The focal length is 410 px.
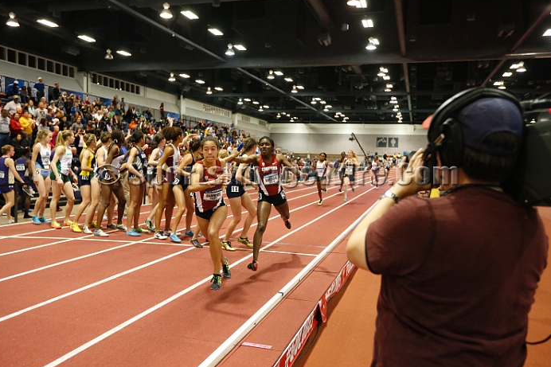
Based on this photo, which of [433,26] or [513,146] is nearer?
[513,146]

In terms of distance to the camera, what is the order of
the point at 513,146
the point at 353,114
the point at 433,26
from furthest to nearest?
the point at 353,114
the point at 433,26
the point at 513,146

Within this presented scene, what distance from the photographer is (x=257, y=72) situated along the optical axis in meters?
26.5

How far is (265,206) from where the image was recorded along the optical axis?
6.54m

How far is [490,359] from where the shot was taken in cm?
124

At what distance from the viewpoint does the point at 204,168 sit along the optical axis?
5858mm

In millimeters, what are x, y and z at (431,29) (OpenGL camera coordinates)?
(5461, 5391, -14432)

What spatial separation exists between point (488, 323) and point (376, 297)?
13.8 ft

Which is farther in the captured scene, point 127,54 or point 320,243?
point 127,54

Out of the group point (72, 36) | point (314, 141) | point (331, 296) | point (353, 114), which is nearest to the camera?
point (331, 296)

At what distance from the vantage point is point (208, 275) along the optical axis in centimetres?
622

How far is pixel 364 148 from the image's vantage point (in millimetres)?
54844

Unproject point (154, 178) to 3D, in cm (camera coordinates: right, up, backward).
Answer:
(-287, 11, -976)

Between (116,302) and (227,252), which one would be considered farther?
(227,252)

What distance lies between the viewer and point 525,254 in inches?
48.6

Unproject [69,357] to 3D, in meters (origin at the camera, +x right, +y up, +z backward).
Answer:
(-1.84, -1.56, -3.70)

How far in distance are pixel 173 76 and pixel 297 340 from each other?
27716 millimetres

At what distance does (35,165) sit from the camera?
9.40m

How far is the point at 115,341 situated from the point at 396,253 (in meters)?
3.66

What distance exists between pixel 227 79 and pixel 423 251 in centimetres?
2587

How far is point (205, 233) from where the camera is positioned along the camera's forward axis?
5974 millimetres

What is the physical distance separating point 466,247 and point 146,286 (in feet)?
17.1

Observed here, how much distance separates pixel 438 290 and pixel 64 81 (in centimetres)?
2450
